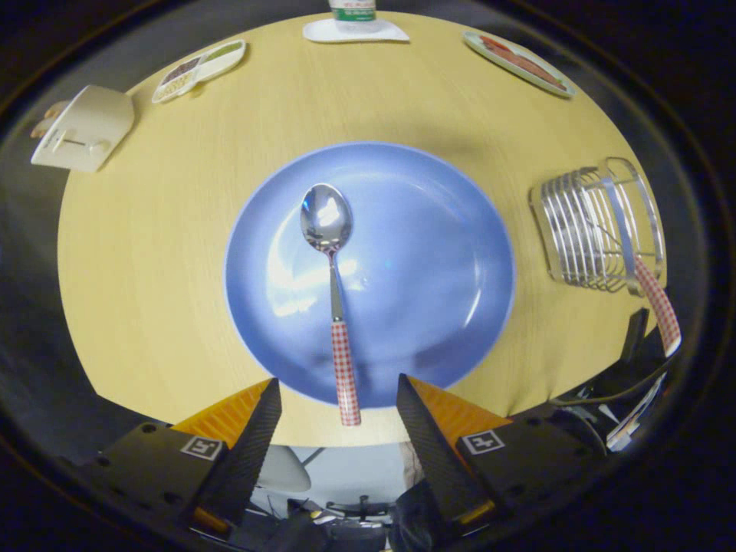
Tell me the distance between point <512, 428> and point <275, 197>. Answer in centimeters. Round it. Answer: Close to 20 centimeters.
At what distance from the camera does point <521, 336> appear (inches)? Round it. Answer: Around 7 inches.
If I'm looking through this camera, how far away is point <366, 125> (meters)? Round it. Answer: I'd say 0.18 meters.
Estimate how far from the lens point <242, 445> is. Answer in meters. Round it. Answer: Around 0.07 meters.
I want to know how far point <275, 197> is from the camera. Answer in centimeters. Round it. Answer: Around 16 centimeters.
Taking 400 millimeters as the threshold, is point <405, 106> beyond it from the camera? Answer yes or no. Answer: No
